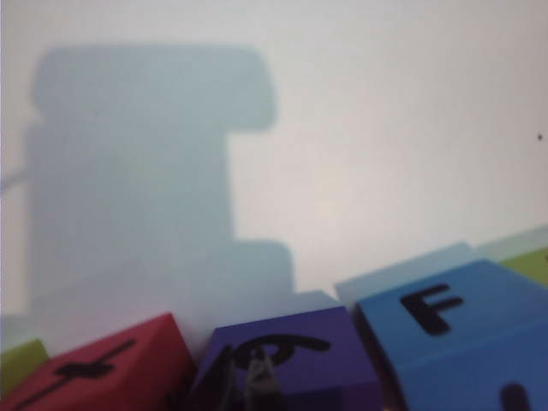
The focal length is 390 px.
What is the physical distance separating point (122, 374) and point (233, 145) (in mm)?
79

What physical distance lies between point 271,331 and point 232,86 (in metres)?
0.085

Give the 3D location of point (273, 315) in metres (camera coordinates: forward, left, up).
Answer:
(0.146, 0.003, -0.041)

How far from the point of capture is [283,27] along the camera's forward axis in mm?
132

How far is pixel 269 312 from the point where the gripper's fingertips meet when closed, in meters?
0.051

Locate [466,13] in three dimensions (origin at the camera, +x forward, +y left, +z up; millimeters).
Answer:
(132, -63, 66)

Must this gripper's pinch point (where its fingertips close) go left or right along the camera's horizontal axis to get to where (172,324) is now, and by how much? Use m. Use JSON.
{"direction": "left", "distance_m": 0.031}

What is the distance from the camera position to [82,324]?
0.145m

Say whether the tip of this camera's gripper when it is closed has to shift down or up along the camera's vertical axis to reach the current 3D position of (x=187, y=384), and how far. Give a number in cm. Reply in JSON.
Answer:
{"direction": "down", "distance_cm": 2.5}

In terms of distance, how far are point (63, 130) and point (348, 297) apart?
11.8 centimetres

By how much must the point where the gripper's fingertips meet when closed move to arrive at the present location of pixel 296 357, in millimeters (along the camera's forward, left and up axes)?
(19, -14, -6)

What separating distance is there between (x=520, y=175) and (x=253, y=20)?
108mm

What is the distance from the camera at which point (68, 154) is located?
0.137 m

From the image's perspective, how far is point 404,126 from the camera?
0.449 ft

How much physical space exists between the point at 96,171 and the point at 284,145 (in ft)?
0.220

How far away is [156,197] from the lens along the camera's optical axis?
139mm

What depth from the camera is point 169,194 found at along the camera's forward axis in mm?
139

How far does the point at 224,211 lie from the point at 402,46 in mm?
84

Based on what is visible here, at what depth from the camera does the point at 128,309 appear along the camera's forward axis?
0.145 metres

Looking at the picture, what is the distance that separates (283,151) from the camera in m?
0.137

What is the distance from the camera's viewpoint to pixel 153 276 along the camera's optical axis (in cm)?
14.3

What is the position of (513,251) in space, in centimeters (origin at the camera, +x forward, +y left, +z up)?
(14.4, -8.5, -1.6)
